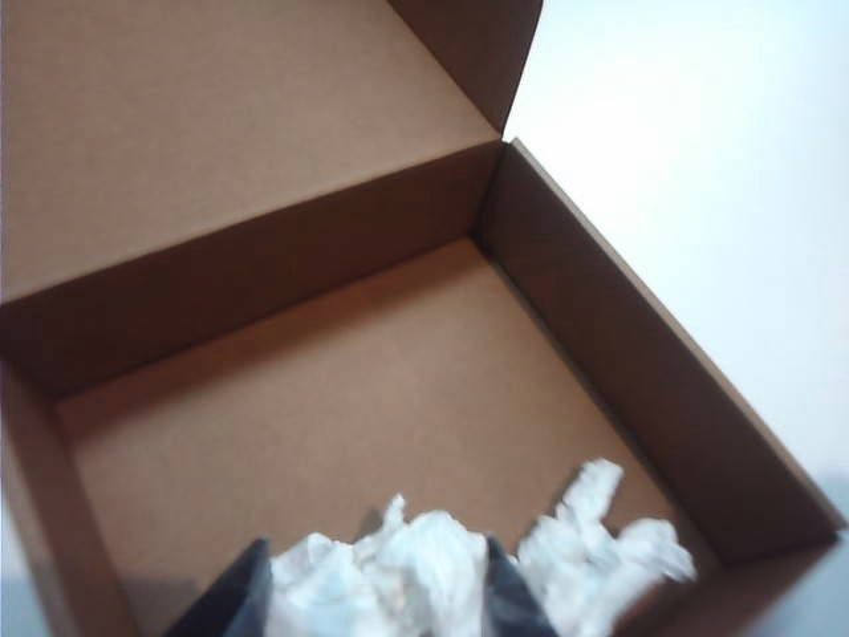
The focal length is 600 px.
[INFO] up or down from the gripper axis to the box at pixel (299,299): down
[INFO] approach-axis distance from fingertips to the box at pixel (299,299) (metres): 0.165
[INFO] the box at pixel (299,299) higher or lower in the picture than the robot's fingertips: higher
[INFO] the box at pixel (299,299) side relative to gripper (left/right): left
